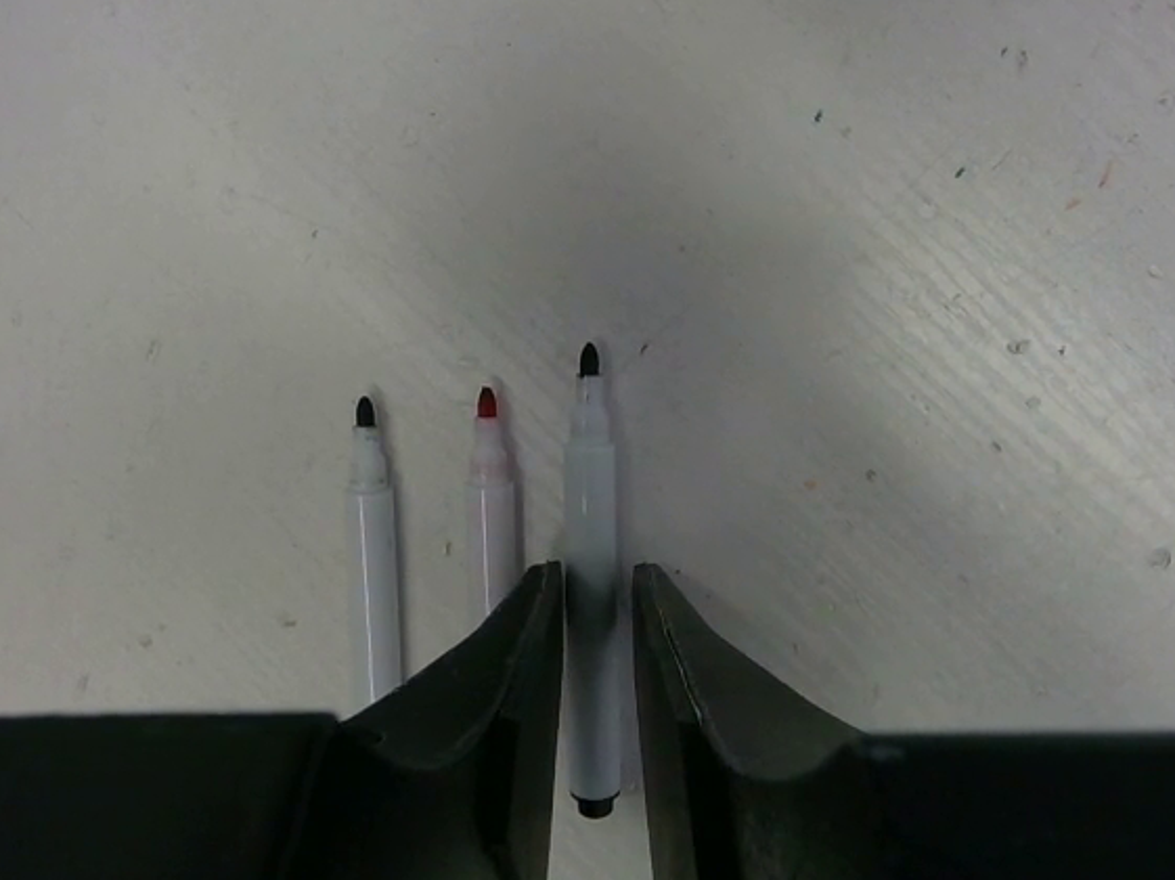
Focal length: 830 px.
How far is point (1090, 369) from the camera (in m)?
0.131
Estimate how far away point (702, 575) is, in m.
0.150
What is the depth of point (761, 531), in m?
0.146
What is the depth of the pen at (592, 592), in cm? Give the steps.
True span ≈ 9.2 cm
Endpoints: (590, 344), (595, 818)
Apparent span = √((595 − 590)² + (818 − 344)²) = 474 px
Distance from the camera = focal length × true span ÷ apparent span = 830 × 9.2 ÷ 474 = 16.1 cm
